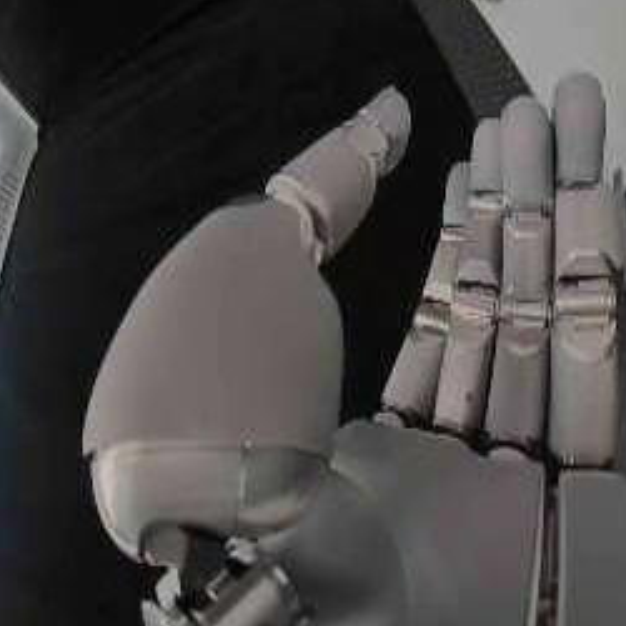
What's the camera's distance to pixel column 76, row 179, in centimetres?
121.2 centimetres.
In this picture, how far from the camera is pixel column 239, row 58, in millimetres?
1092 millimetres.
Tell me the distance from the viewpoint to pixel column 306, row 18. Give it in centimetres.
105.5 centimetres.
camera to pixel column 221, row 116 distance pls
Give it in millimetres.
1064 millimetres.
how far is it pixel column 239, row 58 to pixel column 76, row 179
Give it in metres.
0.786 metres.
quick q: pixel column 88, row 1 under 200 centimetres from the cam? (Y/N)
Y.
